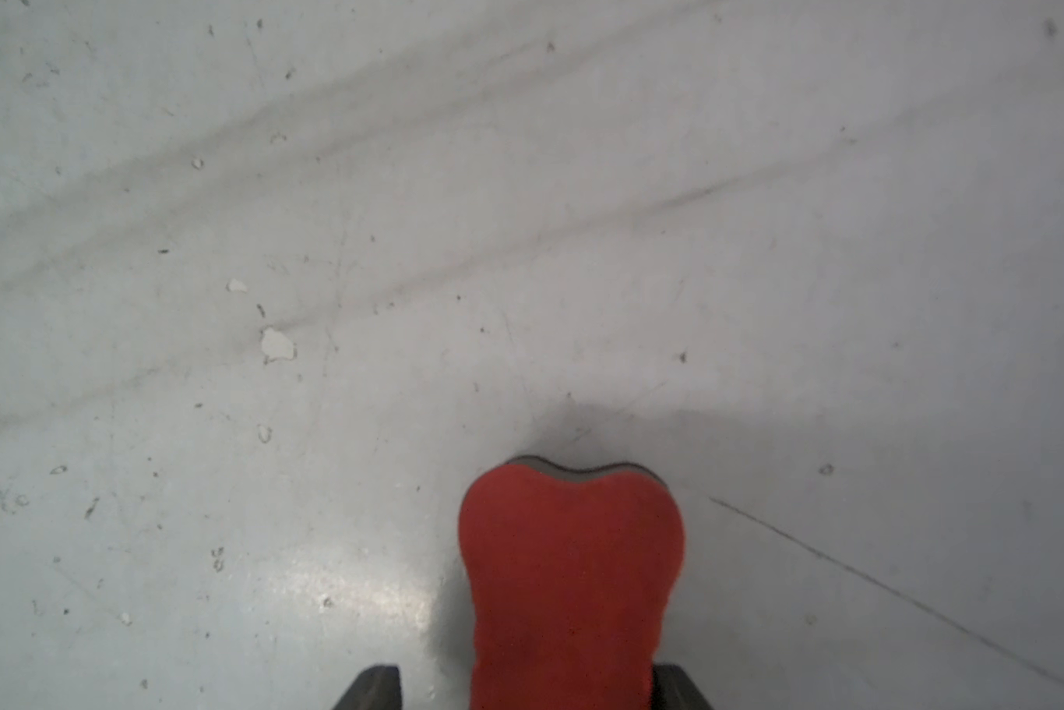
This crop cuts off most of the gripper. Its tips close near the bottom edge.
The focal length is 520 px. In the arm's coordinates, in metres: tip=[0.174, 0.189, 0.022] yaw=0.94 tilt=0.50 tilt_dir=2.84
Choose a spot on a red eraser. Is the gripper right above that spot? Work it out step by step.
Red eraser: at (567, 616)
Spot straight below the gripper: (526, 696)
Gap right in the image ≈ 0.009 m
Gap up in the image ≈ 0.019 m
Image right, in the arm's axes = (cos(yaw), sin(yaw)) = (cos(0.94), sin(0.94)) = (0.590, 0.808)
Image up, in the arm's axes = (-sin(yaw), cos(yaw)) = (-0.808, 0.590)
Move = gap right × image right + gap up × image up = 0.009 × (0.590, 0.808) + 0.019 × (-0.808, 0.590) = (-0.010, 0.018) m
New position = tip + move = (0.174, 0.189) + (-0.010, 0.018) = (0.164, 0.207) m
Distance to move = √((-0.010)² + 0.018²) = 0.021 m
Lined up (within 0.02 m)? 0.021 ≥ 0.02, so no
